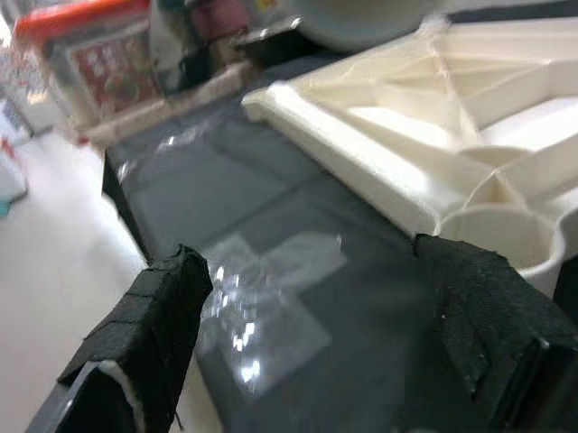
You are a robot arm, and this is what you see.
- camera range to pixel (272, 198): 34 centimeters
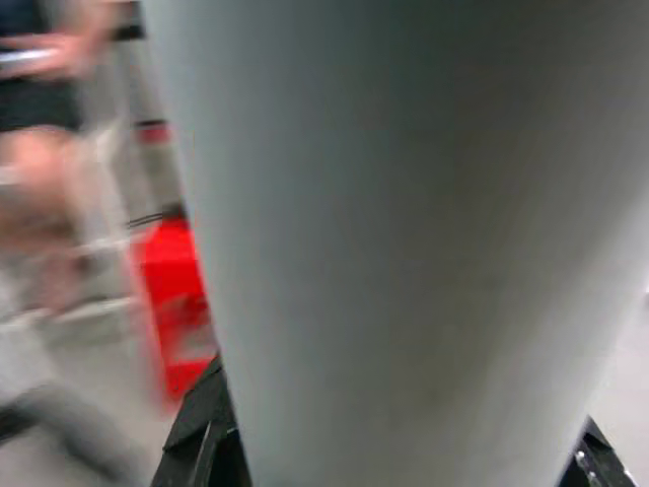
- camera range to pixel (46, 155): 84 centimeters
